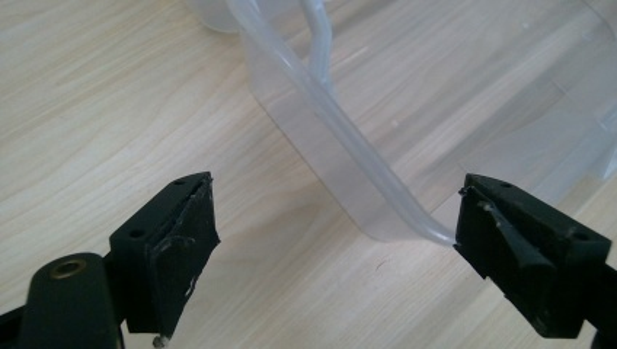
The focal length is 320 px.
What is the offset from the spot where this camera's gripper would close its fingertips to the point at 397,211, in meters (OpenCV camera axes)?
(0.028, 0.008, 0.020)

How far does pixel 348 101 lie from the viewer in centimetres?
24.7

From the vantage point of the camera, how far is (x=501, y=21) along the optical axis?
0.283 meters

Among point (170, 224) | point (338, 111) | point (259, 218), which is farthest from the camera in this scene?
point (259, 218)

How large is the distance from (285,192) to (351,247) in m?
0.060

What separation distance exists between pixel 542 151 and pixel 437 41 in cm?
12.6

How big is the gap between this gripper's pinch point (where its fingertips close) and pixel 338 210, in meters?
0.114

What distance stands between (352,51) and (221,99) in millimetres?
113

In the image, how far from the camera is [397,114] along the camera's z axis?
0.248 m

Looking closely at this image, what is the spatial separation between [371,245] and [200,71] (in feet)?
0.595

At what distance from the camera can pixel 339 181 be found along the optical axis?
0.754 ft

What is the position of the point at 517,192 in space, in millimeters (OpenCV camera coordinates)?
(55, 5, 83)

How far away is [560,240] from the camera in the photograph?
65mm

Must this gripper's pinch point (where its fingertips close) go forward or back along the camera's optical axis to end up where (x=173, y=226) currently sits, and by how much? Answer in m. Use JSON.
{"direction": "back", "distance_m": 0.038}

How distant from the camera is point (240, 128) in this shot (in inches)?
9.16

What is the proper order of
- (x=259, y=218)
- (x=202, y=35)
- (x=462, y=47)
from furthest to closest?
(x=462, y=47), (x=202, y=35), (x=259, y=218)

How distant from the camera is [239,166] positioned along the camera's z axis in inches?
8.88

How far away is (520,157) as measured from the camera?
0.251 meters

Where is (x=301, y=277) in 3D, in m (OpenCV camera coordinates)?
(-0.005, 0.069, 0.211)

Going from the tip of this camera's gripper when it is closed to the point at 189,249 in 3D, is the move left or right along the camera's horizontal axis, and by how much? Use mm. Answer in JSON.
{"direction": "left", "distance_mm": 41}

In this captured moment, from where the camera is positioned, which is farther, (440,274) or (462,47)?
(462,47)

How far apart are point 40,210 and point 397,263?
0.242 metres

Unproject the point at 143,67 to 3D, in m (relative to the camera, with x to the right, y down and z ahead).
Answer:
(-0.125, -0.081, 0.237)

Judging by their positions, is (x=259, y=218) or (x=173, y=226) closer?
(x=173, y=226)

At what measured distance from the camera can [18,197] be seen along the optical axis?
0.206 metres

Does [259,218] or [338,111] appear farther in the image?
[259,218]

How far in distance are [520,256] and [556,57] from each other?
0.300 m
